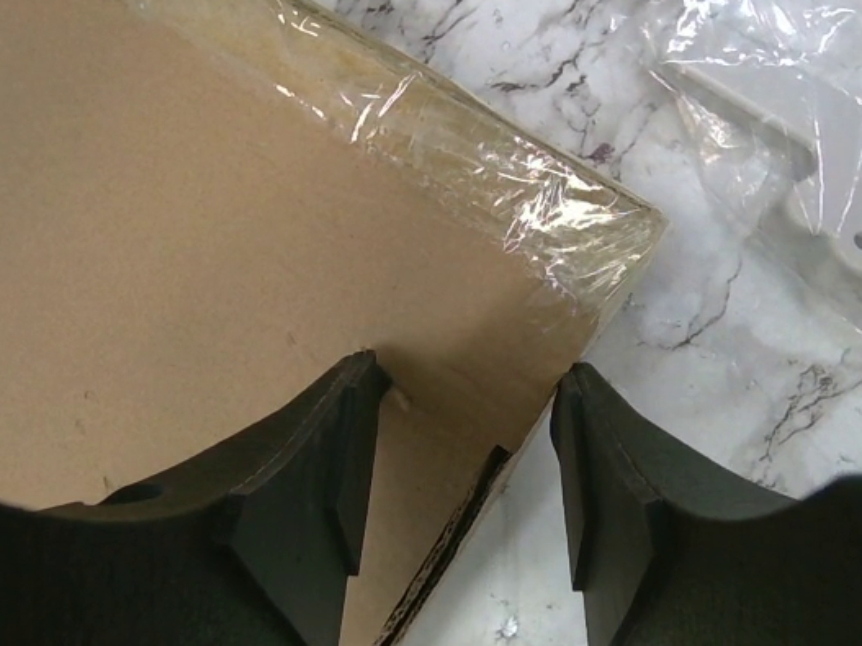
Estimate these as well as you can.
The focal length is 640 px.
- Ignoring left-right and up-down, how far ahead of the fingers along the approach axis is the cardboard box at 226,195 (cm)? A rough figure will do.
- 5 centimetres
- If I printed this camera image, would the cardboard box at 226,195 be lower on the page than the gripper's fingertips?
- no
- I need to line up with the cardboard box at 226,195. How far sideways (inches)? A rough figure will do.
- 3 inches left
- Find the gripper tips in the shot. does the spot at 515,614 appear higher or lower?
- lower
